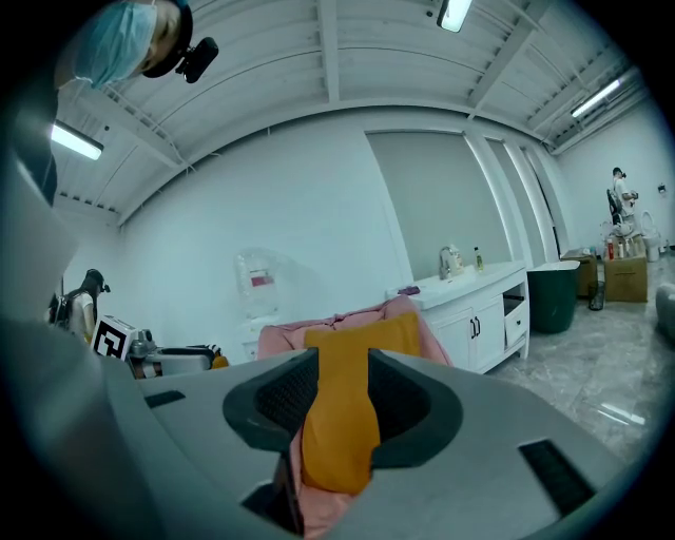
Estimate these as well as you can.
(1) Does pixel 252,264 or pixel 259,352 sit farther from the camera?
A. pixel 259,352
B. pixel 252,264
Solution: B
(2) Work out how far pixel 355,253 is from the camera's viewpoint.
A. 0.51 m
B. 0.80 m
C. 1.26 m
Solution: C
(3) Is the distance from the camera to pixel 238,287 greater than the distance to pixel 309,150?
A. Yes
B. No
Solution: B
